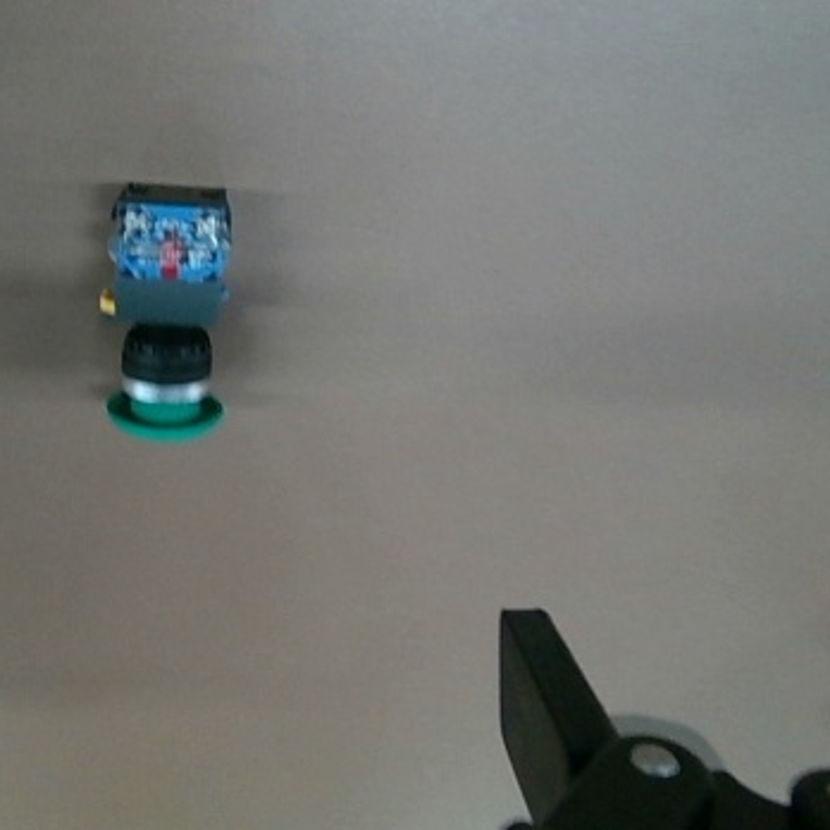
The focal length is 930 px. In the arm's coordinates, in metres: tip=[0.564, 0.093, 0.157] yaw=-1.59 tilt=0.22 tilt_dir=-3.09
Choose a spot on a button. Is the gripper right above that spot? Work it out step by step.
Button: at (170, 316)
Spot straight below the gripper: (244, 314)
Offset right in the image ≈ -0.021 m
Offset up in the image ≈ 0.011 m
Image right, in the arm's axes = (cos(yaw), sin(yaw)) = (cos(-1.59), sin(-1.59)) = (-0.019, -1.000)
Image up, in the arm's axes = (-sin(yaw), cos(yaw)) = (1.000, -0.019)
Move = offset right × image right + offset up × image up = -0.021 × (-0.019, -1.000) + 0.011 × (1.000, -0.019) = (0.011, 0.021) m
New position = tip + move = (0.564, 0.093) + (0.011, 0.021) = (0.575, 0.114) m
Length of the move = √(0.011² + 0.021²) = 0.024 m
Lined up (within 0.02 m)? 0.024 ≥ 0.02, so no
